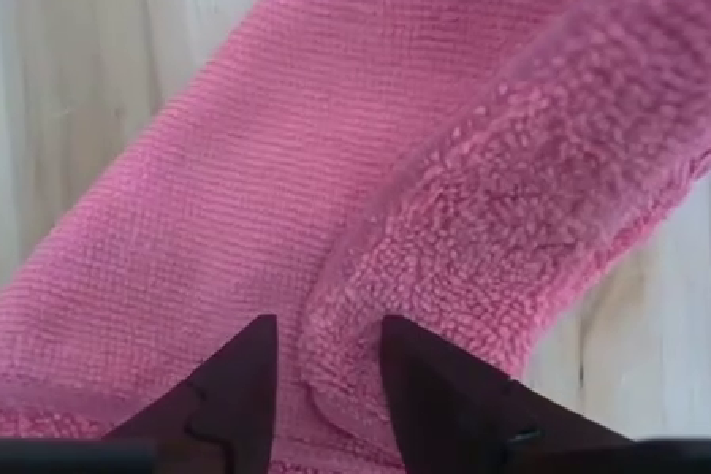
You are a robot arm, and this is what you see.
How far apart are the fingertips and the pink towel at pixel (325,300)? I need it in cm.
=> 0.8 centimetres
